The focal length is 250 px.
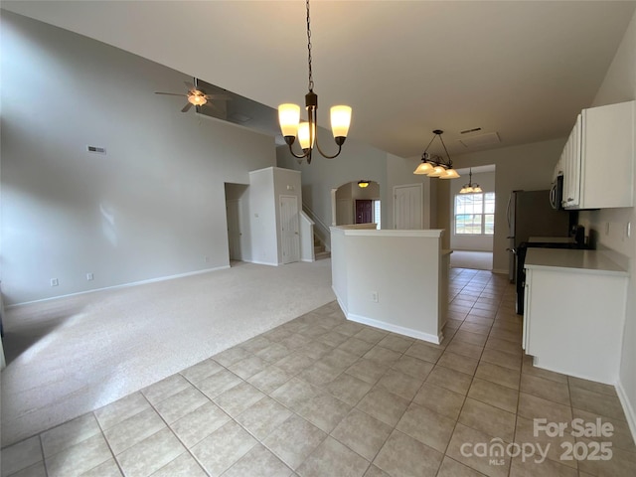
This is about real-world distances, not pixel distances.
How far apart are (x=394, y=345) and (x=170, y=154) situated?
6.11 metres

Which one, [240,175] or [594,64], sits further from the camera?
[240,175]

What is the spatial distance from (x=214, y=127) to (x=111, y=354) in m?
5.68

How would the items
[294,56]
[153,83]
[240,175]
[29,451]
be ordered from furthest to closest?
[240,175], [153,83], [294,56], [29,451]

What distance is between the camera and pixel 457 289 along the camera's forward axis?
14.5 ft

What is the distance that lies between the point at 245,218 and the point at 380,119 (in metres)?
5.35

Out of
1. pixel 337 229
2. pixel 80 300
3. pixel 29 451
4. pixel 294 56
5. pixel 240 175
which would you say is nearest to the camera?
pixel 29 451

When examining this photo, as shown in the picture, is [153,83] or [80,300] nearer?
[80,300]

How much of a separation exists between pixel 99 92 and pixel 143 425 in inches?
239

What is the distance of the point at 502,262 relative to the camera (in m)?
5.55

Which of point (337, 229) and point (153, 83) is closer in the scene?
point (337, 229)

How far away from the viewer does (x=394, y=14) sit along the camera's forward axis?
1736mm

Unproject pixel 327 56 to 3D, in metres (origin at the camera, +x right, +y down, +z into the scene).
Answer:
(0.08, -1.56, 2.18)

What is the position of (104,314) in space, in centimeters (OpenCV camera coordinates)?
(-320, 114, 382)

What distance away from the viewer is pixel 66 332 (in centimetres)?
324

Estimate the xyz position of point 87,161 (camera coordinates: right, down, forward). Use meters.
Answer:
(-4.39, -1.47, 4.86)

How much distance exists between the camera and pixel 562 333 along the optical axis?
2.05 m

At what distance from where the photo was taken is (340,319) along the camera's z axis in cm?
331

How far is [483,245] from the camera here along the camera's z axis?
8711 mm

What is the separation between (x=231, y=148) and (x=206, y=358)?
19.3 ft

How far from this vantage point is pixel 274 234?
705 centimetres

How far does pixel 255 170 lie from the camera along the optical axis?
742 centimetres

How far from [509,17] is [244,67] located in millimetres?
2075
